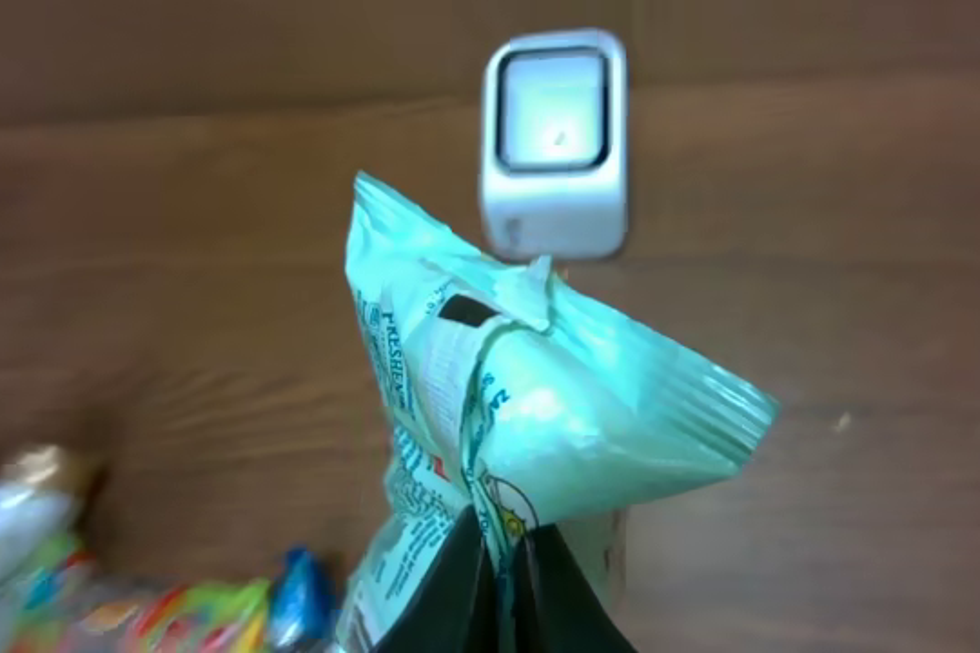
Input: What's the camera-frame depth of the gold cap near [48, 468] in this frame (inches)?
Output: Around 14.3in.
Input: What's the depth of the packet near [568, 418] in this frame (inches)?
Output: Around 3.3in.
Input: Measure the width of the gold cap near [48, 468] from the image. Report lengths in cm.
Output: I'd estimate 2.8cm.
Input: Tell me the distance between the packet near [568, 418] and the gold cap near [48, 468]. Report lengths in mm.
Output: Around 413mm.
